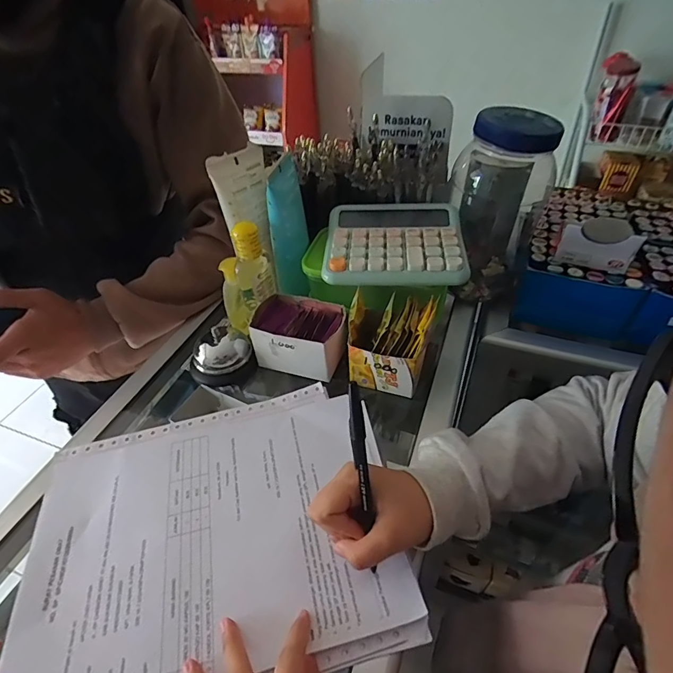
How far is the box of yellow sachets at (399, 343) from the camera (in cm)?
44.2
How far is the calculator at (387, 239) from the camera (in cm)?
45.2
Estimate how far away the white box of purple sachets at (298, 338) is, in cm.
47.6
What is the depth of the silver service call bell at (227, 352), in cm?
47.8
